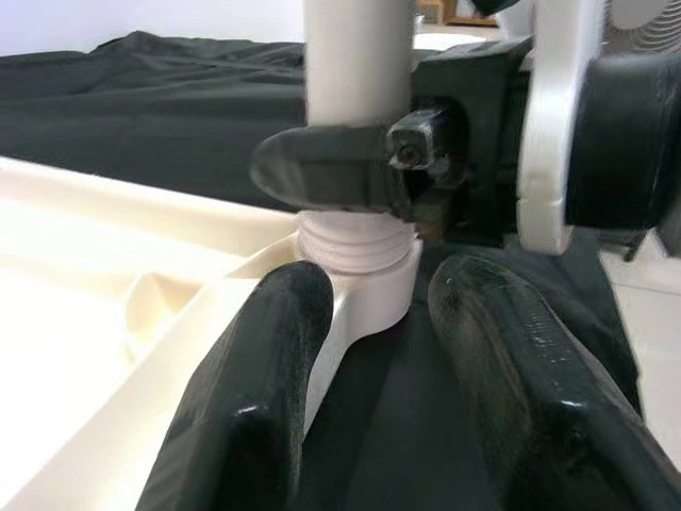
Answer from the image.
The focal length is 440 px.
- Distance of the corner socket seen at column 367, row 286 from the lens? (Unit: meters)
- Estimated at 0.178 meters.
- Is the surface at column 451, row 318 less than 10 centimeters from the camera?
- Yep
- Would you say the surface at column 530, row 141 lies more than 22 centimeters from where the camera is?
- Nope
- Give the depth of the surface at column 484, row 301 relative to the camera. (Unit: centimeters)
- Roughly 7.4 centimeters from the viewpoint.
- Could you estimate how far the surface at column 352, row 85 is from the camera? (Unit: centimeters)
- The depth is 13.5 centimeters.
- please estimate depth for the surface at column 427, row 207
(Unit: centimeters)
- About 11.8 centimeters from the camera.
